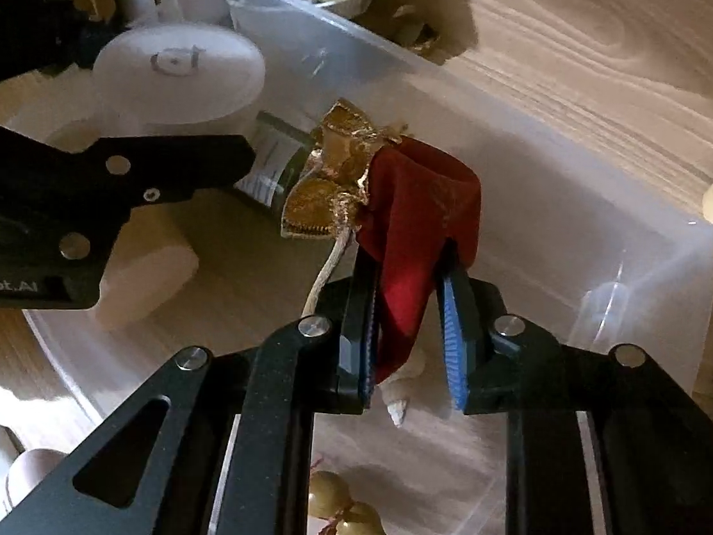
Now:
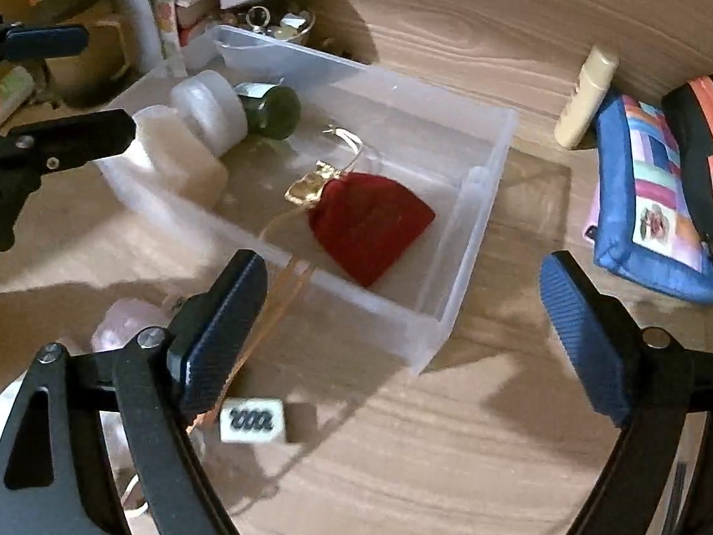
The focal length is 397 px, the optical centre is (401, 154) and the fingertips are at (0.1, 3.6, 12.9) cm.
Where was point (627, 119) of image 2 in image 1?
out of view
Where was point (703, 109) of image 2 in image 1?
out of view
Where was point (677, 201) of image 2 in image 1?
out of view
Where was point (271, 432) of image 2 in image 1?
out of view
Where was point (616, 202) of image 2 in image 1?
out of view
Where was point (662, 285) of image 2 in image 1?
out of view
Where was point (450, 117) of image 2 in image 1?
[597, 203]
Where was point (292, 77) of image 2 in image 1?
[340, 61]
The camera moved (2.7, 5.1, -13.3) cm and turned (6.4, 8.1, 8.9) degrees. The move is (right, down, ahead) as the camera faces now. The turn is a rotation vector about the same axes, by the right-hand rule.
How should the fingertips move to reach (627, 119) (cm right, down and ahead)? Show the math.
Match in image 1: out of view, so can't triangulate
Depth by eye ≈ 29.1 cm
Right of the camera ≈ 18.8 cm
Down from the camera ≈ -2.9 cm
From the fingertips = (right, down, depth) - fingertips = (18.8, -2.9, 29.1) - (0.1, 3.6, 12.9) = (18.7, -6.5, 16.2) cm
Would the fingertips close on that exact spot? no
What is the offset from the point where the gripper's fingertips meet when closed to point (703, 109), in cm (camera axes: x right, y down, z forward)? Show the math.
Match in image 1: out of view, so can't triangulate
Depth by eye ≈ 23.5 cm
Right of the camera ≈ 22.8 cm
Down from the camera ≈ -3.4 cm
From the fingertips = (right, down, depth) - fingertips = (22.8, -3.4, 23.5) - (0.1, 3.6, 12.9) = (22.7, -7.0, 10.6) cm
Would the fingertips close on that exact spot? no
